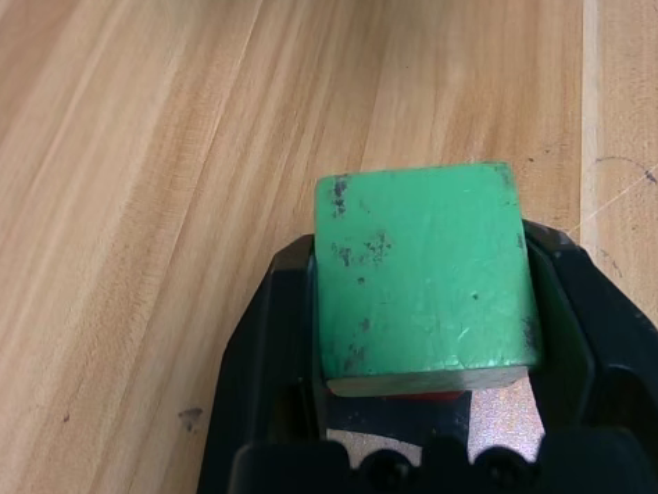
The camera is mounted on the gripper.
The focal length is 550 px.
Any idea how far the green block at pixel (425, 271) is from the spot at (7, 478)? Tell me briefly. I get 139 mm.
Any idea how far the spot at (239, 361) is from the spot at (114, 108)? Tell me briefly. I get 157 mm.
Any idea how far the spot at (118, 175) is from the spot at (114, 128)? Tell me briefly. I get 21 mm.
Any idea how far the spot at (347, 375) is from the spot at (594, 186)? Tell me briefly. I get 137 mm.
Does the spot at (239, 361) lie farther from the camera than the green block at pixel (425, 271)? (yes/no) No
Which would the camera see as farther away: the spot at (114, 128) or the spot at (347, 375)? Tell me briefly. Farther: the spot at (114, 128)
distance from camera to the spot at (7, 478)? Tell me briefly. 164 mm from the camera.
